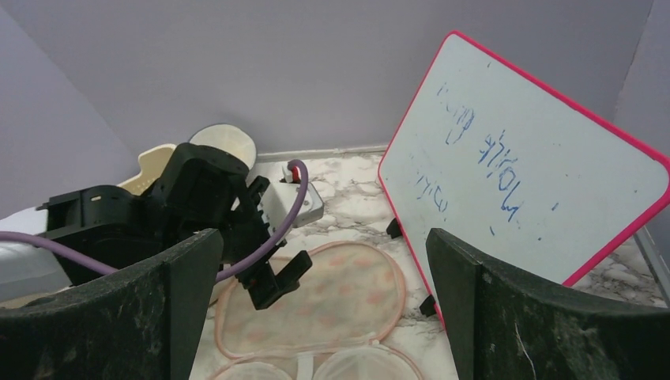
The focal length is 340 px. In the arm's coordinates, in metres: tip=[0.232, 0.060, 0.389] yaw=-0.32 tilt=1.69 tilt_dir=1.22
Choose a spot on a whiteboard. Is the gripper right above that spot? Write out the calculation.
Whiteboard: pixel (510, 170)
Going straight down, the gripper lands: below the image
Error right in the image: about 0.170 m
Error up in the image: about 0.205 m
Image right, in the arm's axes = (cos(yaw), sin(yaw)) = (cos(-0.32), sin(-0.32)) = (0.949, -0.315)
Image up, in the arm's axes = (-sin(yaw), cos(yaw)) = (0.315, 0.949)
Move = error right * image right + error up * image up = 0.170 * (0.949, -0.315) + 0.205 * (0.315, 0.949) = (0.226, 0.141) m
Goal = tip + move = (0.232, 0.060) + (0.226, 0.141) = (0.458, 0.201) m
Length of the move = sqrt(0.226^2 + 0.141^2) = 0.266 m
Lined up (within 0.02 m)? 0.266 >= 0.02, so no
